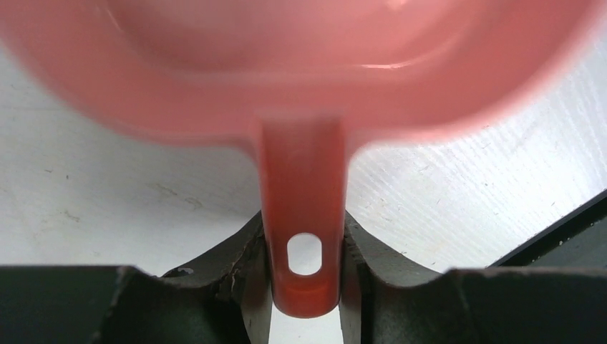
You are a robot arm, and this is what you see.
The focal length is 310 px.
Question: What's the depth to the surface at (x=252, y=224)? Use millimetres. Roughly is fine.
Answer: 114 mm

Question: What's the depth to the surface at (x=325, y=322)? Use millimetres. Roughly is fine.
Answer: 221 mm

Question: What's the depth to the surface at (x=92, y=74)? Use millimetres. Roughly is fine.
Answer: 103 mm

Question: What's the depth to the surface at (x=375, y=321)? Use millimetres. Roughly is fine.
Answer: 60 mm

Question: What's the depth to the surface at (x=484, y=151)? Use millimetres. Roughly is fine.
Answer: 151 mm

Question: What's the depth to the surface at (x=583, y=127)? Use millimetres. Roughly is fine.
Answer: 152 mm

